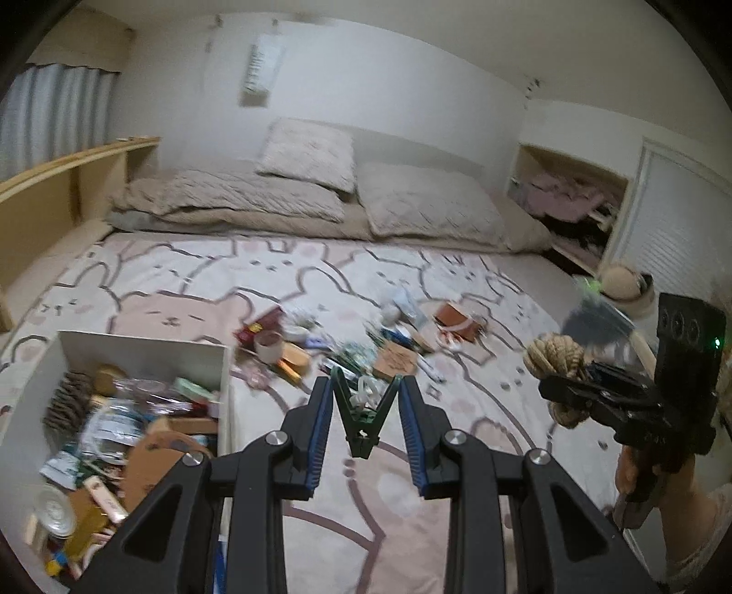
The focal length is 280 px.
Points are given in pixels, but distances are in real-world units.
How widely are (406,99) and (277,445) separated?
1.475 m

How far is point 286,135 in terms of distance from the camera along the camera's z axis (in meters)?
0.910

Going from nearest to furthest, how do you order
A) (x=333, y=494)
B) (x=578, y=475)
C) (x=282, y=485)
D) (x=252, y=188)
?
(x=282, y=485) < (x=333, y=494) < (x=578, y=475) < (x=252, y=188)

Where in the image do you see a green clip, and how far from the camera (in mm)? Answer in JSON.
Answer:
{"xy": [364, 423], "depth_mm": 126}

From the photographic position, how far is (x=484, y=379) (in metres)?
0.487

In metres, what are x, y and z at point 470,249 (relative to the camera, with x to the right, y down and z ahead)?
(0.442, -0.267, 1.086)

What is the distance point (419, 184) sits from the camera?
3.533 feet

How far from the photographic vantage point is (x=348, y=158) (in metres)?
1.005

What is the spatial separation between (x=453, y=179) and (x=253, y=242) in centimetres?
96.3

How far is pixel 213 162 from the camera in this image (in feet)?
3.313

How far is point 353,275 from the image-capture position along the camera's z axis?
28.49 inches

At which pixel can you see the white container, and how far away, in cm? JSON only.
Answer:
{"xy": [137, 352], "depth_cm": 25.3}

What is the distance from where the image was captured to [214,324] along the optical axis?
1.559ft

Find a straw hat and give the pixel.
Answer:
[620, 283]

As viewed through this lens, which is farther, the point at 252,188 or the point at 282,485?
the point at 252,188

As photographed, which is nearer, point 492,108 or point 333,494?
point 333,494

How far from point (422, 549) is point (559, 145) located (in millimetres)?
1729

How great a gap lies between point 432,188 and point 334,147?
0.444 metres

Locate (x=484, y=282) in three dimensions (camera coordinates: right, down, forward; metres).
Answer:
(0.401, -0.106, 0.865)

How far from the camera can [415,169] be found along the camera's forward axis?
114.9cm
